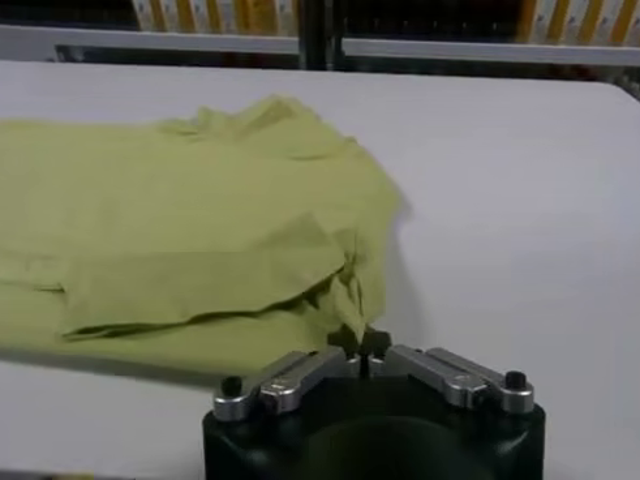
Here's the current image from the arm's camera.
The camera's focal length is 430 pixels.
Query: Tell me how far into the scene the point at x=286, y=181 sits, measured from the camera. In mm, please. No need to be exact.
Result: 392
Query: Tell me how far into the scene the point at x=38, y=33 sits, measured from the camera. In mm, please. No need to be exact.
Result: 1177
Query: Tell me how far into the scene the point at x=449, y=200 sits, measured from the camera. In mm, please. No need to be exact.
Result: 380
